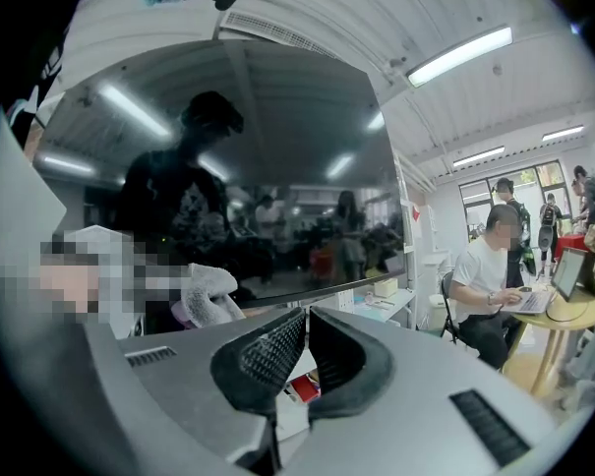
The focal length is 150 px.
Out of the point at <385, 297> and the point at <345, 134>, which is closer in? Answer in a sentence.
Comparing the point at <385, 297> with the point at <345, 134>, the nearer to the camera is the point at <345, 134>.
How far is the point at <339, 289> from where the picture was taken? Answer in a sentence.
In camera coordinates, the point at <339, 289> has a depth of 0.292m.
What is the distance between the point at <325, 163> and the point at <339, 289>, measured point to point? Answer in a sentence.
Measured in 3D, the distance from the point at <325, 163> to the point at <339, 289> is 0.267m.
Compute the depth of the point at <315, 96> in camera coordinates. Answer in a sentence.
In this image, the depth of the point at <315, 96> is roughly 0.289m.
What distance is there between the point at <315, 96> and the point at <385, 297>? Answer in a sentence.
A straight line from the point at <315, 96> to the point at <385, 297> would be 1.525m long.
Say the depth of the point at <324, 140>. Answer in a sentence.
The range from the camera to the point at <324, 140> is 0.291m.
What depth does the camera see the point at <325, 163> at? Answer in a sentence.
Looking through the camera, the point at <325, 163> is about 0.290m away.
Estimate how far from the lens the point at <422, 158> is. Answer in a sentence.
The estimated depth of the point at <422, 158> from the camera is 2.648m.
